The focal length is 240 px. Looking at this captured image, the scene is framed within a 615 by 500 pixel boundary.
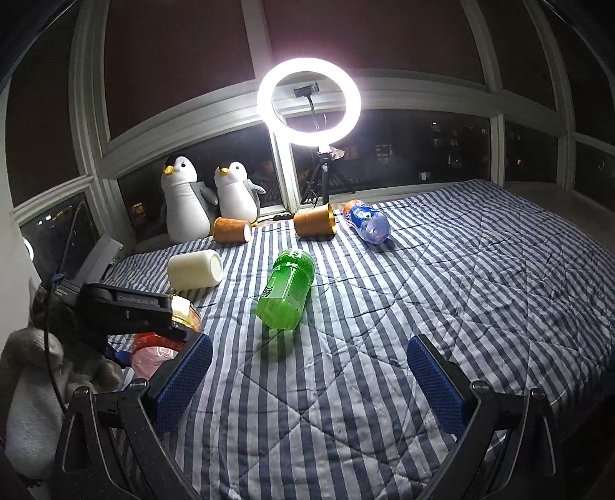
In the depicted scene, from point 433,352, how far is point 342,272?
1.066 ft

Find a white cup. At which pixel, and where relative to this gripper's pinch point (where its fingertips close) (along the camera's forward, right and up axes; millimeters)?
(194, 269), offset (281, -214, 31)

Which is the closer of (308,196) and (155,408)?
(155,408)

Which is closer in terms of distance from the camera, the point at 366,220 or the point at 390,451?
the point at 390,451

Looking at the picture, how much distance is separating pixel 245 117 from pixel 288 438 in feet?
2.51

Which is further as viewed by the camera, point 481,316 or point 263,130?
point 263,130

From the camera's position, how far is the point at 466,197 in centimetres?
57.1

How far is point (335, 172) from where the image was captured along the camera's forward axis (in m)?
0.77

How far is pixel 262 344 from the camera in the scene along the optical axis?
0.978 ft

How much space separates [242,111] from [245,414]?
0.74m

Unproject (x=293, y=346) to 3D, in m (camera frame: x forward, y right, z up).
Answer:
(0.287, -0.018, -0.100)

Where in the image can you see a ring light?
[309,101]

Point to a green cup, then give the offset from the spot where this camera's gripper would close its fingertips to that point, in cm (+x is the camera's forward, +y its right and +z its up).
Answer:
(286, 294), offset (16.4, -2.7, 0.2)

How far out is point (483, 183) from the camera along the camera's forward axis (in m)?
0.59

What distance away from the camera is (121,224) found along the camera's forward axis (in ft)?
2.41

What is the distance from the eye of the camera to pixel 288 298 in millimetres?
291

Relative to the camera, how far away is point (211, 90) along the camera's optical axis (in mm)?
553

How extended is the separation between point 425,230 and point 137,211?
1007 mm

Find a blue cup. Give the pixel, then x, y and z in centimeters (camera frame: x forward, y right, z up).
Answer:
(122,357), at (19.7, -21.6, -10.5)

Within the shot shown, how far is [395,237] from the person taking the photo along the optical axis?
0.48 meters

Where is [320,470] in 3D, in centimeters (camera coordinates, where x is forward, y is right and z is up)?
(15.2, 1.1, -17.9)
